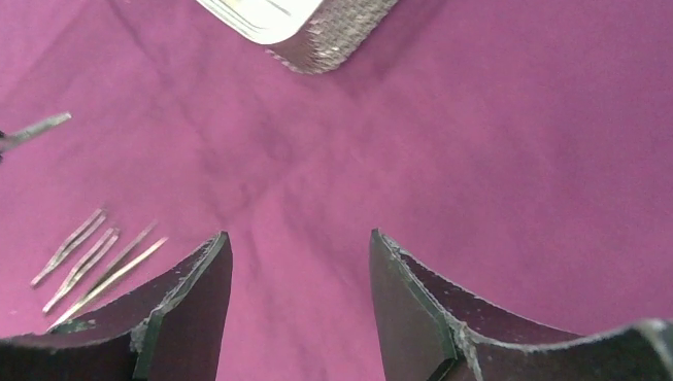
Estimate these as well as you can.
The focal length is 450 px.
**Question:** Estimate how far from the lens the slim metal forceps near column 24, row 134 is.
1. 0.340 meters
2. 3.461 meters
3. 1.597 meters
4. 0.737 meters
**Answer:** 1

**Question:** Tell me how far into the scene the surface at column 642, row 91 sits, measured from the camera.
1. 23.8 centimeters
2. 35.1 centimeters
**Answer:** 1

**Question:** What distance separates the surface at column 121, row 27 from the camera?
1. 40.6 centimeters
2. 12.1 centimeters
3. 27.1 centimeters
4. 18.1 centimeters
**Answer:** 1

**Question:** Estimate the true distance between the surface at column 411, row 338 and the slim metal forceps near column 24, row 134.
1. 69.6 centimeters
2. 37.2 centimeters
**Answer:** 2

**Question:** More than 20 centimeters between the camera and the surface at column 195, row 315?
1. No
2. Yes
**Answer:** 1

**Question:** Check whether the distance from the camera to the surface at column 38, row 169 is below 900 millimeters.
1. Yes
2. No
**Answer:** 1

